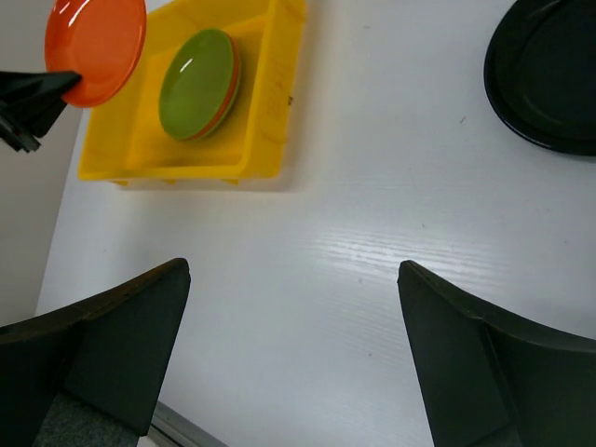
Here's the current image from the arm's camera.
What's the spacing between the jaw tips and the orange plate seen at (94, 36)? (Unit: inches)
roughly 15.8 in

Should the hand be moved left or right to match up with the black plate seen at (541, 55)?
Right.

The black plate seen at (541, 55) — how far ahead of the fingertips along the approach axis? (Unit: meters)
Roughly 0.186 m ahead of the tips.

